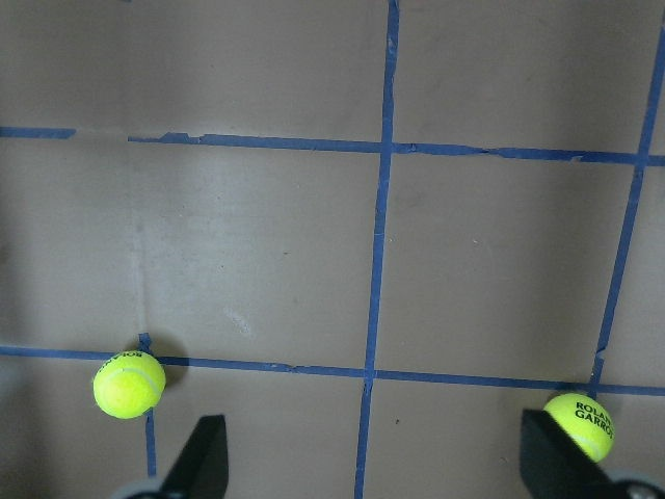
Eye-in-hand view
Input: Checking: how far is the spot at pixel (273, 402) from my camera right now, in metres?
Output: 0.533 metres
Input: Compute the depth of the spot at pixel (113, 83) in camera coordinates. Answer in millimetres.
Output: 451 millimetres
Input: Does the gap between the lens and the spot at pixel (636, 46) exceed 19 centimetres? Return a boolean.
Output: True
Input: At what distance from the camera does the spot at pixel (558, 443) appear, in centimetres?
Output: 12.4 centimetres
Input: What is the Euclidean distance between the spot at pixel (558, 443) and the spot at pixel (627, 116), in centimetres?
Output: 41.1 centimetres
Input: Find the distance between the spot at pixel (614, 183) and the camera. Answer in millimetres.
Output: 453 millimetres
